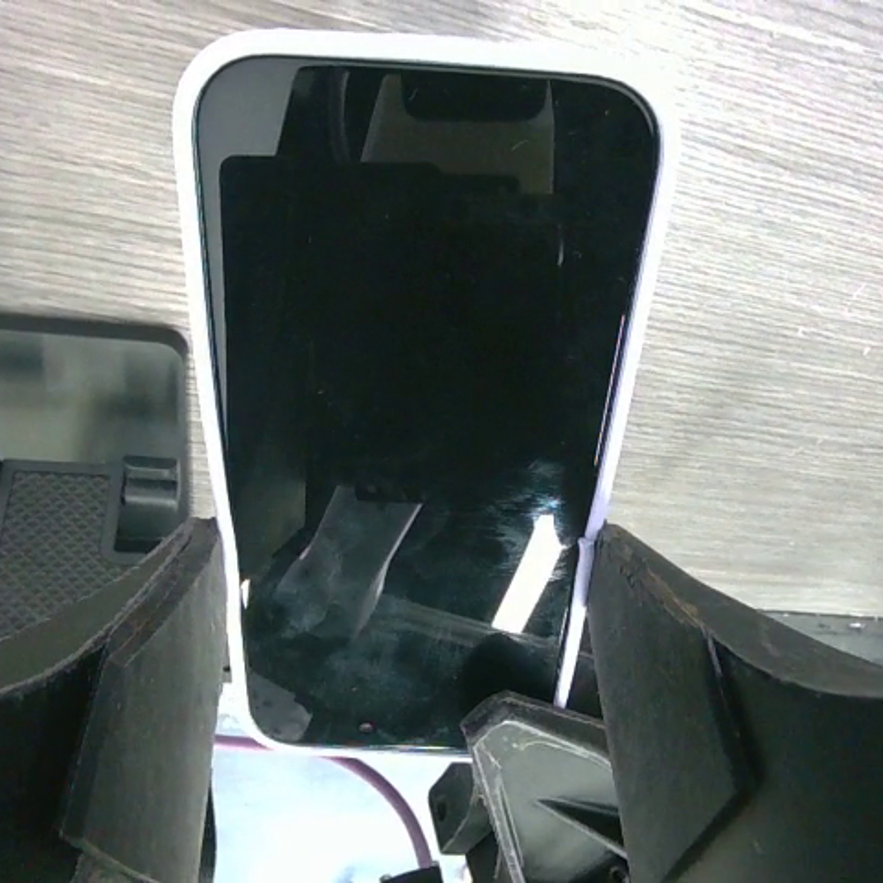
Looking through the camera, the phone is about 10.7 cm away.
